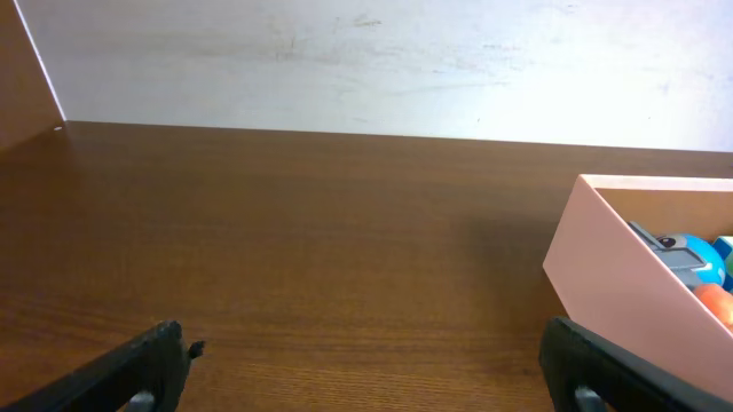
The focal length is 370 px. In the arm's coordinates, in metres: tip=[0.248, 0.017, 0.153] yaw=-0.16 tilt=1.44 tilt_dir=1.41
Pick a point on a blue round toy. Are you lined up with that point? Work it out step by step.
Blue round toy: pixel (711, 274)
Spot straight below the gripper: below the image
Error right in the image ≈ 0.273 m
Error up in the image ≈ 0.152 m
Image right, in the arm's axes = (cos(yaw), sin(yaw)) = (cos(-0.16), sin(-0.16)) = (0.987, -0.159)
Image up, in the arm's axes = (-sin(yaw), cos(yaw)) = (0.159, 0.987)
Move = error right × image right + error up × image up = 0.273 × (0.987, -0.159) + 0.152 × (0.159, 0.987) = (0.294, 0.107) m
Target = tip + move = (0.248, 0.017) + (0.294, 0.107) = (0.542, 0.124) m
Length of the move = √(0.294² + 0.107²) = 0.313 m
Lined up (within 0.02 m)? 0.313 ≥ 0.02, so no
